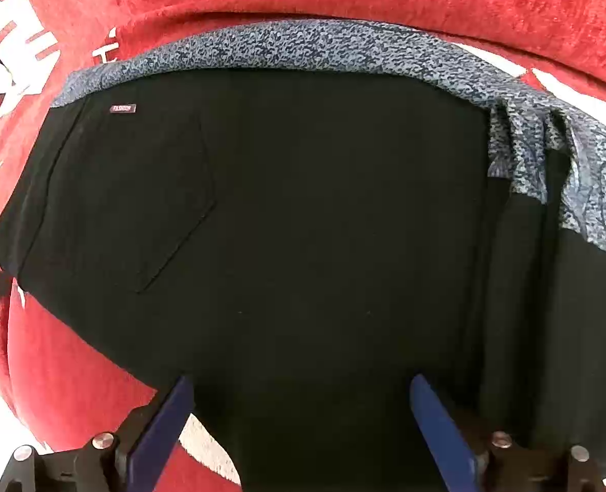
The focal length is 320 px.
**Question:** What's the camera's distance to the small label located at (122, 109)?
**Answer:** I'd estimate 17.1 cm.

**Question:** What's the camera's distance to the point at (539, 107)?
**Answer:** I'd estimate 10.5 cm.

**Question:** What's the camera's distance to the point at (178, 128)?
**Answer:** I'd estimate 15.7 cm.

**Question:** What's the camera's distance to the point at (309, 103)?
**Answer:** I'd estimate 14.3 cm.

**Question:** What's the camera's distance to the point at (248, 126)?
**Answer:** I'd estimate 14.8 cm.

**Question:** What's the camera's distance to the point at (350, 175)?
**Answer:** I'd estimate 13.2 cm.

